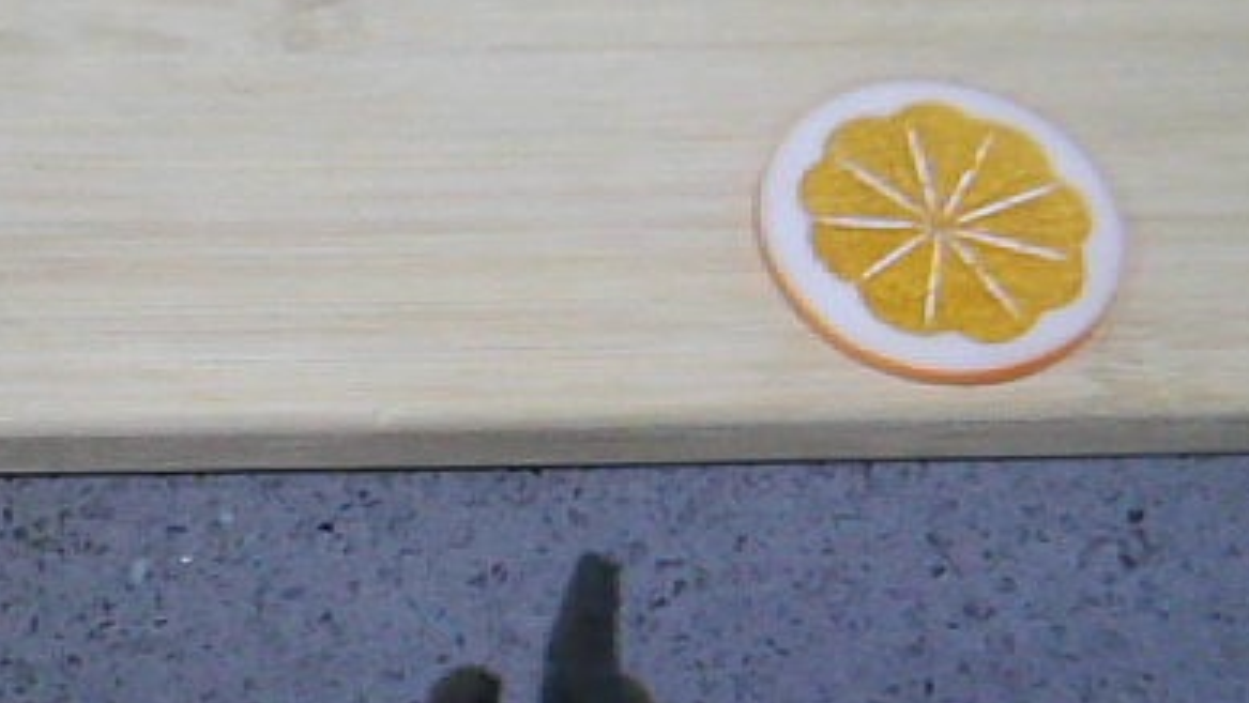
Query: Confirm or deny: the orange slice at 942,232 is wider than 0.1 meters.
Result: No
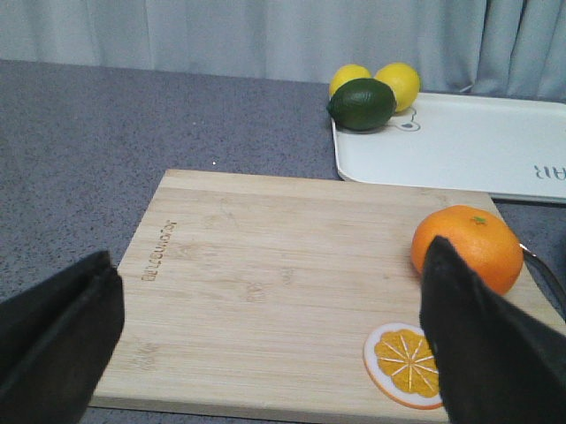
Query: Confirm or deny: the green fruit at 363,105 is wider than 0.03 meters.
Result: Yes
